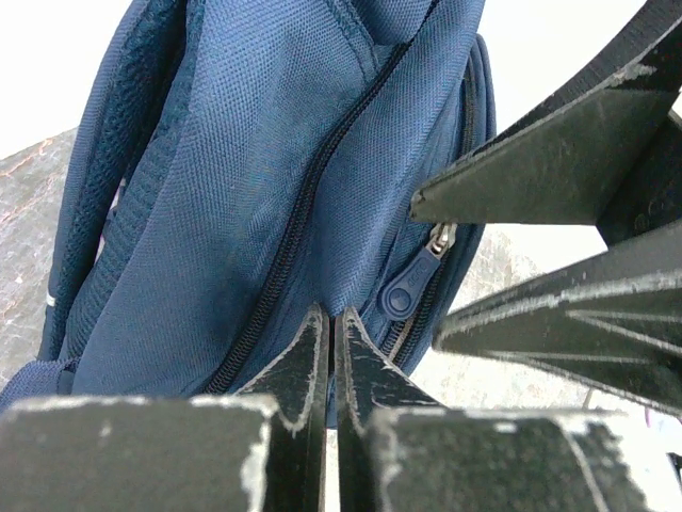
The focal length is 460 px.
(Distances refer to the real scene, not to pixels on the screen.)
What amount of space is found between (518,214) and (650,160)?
0.152 ft

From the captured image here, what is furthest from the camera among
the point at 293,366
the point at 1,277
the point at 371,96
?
the point at 1,277

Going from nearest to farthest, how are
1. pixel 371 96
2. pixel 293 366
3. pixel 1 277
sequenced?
pixel 293 366 < pixel 371 96 < pixel 1 277

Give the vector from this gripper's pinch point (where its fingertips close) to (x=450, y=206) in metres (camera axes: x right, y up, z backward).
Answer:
(0.043, 0.037, -0.021)

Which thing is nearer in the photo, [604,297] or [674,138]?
[604,297]

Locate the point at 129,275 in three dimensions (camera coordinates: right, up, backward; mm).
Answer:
(-57, -5, -124)

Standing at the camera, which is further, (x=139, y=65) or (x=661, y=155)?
(x=661, y=155)

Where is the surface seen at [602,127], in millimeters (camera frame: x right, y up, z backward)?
(86, 42, -151)

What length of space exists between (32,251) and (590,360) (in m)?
0.488

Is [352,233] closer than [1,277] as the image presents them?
Yes

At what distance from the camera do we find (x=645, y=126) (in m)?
0.152

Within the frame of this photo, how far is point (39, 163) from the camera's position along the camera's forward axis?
0.486 meters

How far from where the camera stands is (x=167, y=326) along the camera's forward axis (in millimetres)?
138

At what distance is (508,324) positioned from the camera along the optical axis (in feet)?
0.401

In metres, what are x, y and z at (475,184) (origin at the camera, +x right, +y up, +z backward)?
(0.048, 0.026, -0.164)

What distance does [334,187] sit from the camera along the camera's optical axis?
0.142m

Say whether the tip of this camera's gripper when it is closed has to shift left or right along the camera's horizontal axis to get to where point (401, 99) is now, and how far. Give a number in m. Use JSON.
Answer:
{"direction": "right", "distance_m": 0.020}

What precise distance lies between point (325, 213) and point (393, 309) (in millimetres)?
45

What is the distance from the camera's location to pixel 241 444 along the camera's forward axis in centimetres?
3.3

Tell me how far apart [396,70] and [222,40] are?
0.186 feet

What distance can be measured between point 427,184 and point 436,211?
1.3 centimetres

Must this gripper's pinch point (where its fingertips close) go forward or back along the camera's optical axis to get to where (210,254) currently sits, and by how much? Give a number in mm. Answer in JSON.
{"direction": "back", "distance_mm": 20}

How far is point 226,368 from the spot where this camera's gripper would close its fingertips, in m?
0.043

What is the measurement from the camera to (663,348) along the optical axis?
0.392 ft

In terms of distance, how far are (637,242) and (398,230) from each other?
0.237 feet

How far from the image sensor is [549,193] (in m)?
0.170

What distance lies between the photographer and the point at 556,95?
0.153 m
